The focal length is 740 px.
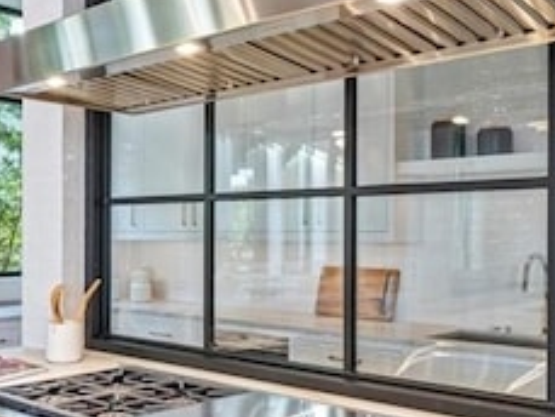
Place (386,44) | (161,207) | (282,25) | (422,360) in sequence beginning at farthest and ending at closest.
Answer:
(161,207)
(422,360)
(386,44)
(282,25)

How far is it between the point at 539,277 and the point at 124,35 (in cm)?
121

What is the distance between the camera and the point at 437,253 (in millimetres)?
2245

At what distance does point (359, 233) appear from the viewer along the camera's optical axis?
6.91ft

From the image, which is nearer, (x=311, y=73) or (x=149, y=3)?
(x=149, y=3)

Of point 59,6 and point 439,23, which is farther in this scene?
point 59,6

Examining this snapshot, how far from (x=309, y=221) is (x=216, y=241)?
1.11ft

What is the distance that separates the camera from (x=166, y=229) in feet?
8.37

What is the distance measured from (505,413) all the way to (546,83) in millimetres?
740

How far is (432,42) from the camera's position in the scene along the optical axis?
1574 mm

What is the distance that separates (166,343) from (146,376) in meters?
0.40

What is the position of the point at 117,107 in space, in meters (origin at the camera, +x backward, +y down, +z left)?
(-2.28, -0.31, 0.50)

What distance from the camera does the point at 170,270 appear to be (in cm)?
255

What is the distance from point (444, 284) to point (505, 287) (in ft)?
0.52

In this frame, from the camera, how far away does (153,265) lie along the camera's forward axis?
8.52 feet

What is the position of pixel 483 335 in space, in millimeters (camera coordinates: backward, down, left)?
(-2088, 344, -537)

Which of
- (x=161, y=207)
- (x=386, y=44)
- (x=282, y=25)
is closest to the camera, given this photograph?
(x=282, y=25)

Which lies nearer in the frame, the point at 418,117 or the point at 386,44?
the point at 386,44

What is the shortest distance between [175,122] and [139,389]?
38.4 inches

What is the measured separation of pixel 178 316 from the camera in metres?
2.52

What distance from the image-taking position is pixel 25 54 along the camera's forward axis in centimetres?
174

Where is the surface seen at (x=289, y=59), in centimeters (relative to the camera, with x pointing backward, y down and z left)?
(-168, -33, -2)

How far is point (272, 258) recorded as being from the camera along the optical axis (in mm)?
2336
